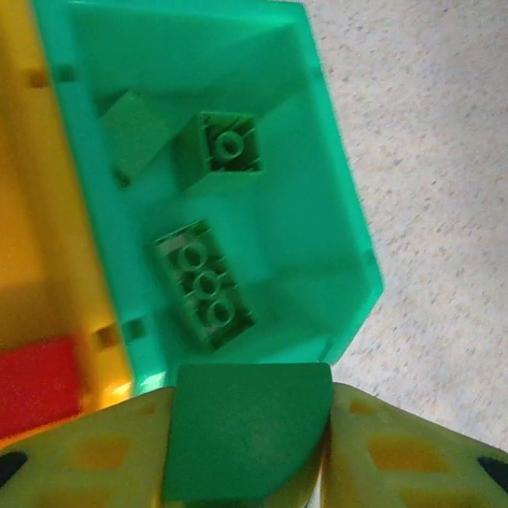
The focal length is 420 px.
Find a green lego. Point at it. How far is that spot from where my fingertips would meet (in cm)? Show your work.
Where the fingertips would meet: pixel (248, 411), depth ≈ 9.3 cm
Green lego: pixel (198, 274), depth ≈ 21.3 cm
Forward = object depth - fingertip depth = 21.3 - 9.3 = 12.0 cm
Right of the fingertips ≈ -2.4 cm
Down from the fingertips ≈ -2.5 cm
Straight-line distance = √(forward² + right² + down²) = √(12.0² + (-2.4)² + (-2.5)²) = 12.5 cm
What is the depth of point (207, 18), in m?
0.173
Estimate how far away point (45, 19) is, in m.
0.140
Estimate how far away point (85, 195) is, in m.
0.138
